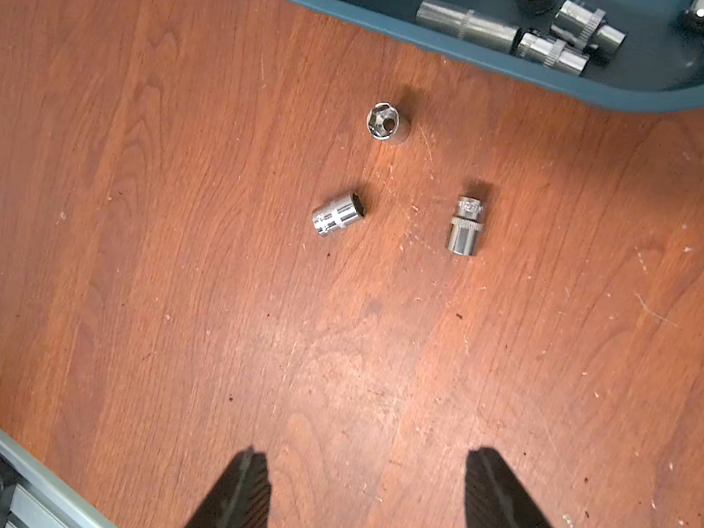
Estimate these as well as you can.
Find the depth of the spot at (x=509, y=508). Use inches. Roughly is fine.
Maybe 3 inches.
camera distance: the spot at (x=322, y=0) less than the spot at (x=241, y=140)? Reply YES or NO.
YES
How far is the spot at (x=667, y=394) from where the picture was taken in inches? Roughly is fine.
Approximately 8 inches.
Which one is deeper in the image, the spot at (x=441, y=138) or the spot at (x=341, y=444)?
The spot at (x=341, y=444).
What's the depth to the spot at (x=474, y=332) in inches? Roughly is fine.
The camera is 9 inches from the spot at (x=474, y=332).
